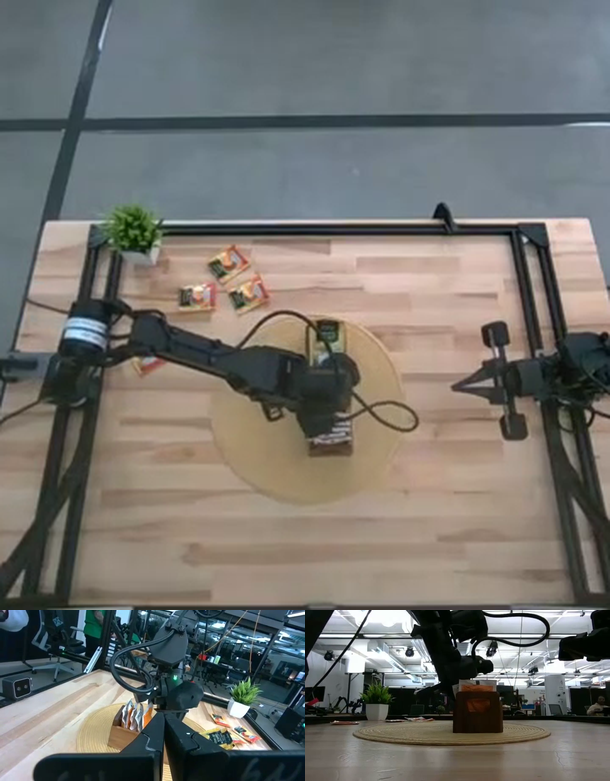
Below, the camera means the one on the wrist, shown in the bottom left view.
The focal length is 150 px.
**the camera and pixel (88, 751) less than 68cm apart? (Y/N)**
Y

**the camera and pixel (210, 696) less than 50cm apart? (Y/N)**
N

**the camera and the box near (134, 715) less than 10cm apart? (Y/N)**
N

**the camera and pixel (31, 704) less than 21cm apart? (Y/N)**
N

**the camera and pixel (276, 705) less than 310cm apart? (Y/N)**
N

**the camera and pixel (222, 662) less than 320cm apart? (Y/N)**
N

